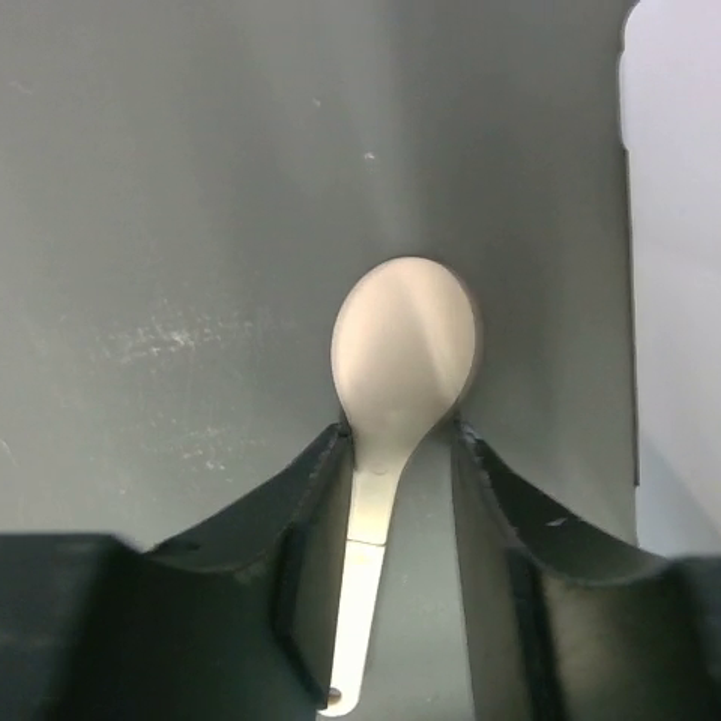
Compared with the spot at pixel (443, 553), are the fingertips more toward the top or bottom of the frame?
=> top
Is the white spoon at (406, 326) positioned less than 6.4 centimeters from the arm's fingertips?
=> yep
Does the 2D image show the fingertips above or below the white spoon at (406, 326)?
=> below
